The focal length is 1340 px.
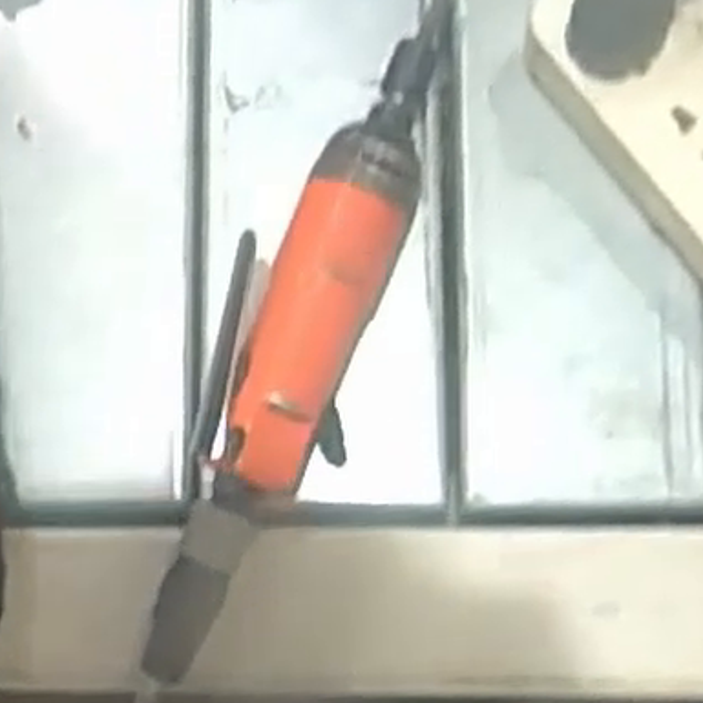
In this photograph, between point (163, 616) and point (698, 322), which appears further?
point (698, 322)

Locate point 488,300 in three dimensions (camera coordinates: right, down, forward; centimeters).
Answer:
(5.4, -2.0, 54.0)

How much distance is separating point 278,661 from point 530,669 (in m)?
0.094

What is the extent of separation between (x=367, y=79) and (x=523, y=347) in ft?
0.414

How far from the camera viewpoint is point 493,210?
1.784 ft

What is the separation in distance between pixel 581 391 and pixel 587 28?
0.134m

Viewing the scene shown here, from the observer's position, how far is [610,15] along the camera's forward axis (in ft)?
1.625

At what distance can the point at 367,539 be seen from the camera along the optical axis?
51.4cm

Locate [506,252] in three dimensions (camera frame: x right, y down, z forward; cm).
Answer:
(6.1, -3.8, 53.9)

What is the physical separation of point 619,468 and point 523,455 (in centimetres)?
3.7

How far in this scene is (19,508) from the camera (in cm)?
51.4

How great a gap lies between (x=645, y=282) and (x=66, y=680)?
272mm

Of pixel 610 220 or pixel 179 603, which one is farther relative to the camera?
pixel 610 220

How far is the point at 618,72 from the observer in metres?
0.510

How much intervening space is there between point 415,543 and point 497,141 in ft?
0.538

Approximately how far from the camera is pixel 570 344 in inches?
20.79

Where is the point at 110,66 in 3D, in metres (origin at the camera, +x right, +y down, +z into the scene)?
(-0.100, -0.117, 0.559)

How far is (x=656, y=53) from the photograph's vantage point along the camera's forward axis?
503mm

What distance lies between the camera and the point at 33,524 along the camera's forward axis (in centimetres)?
51.4

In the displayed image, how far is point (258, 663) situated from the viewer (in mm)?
499

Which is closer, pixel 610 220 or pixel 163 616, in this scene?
pixel 163 616
